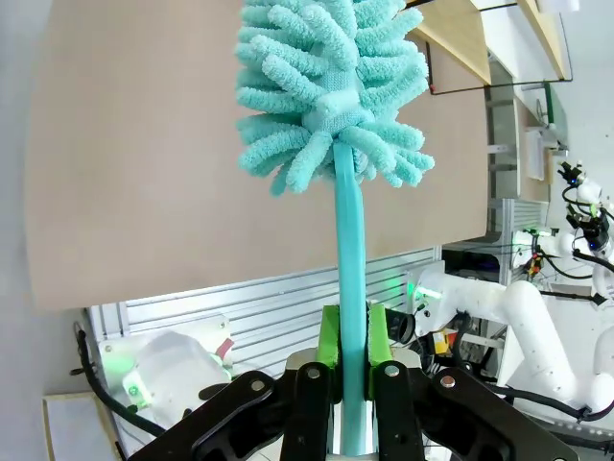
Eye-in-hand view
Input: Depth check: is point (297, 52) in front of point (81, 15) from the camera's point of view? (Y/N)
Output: Y
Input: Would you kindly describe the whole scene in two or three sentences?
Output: A gripper with green fingertips holds a teal fluffy duster by its handle above a plain brown surface. Metal slats run beside that surface, and white robot arms with black cables are visible around the workspace. The room looks like a bright workshop or lab.
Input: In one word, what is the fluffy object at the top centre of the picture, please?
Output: Duster
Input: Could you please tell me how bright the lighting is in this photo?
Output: Bright, with washed-out whites
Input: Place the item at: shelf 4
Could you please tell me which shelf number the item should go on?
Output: Shelf 4
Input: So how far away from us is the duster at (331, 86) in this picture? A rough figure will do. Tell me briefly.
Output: In camera coordinates, the duster at (331, 86) has a depth of 12 centimetres.
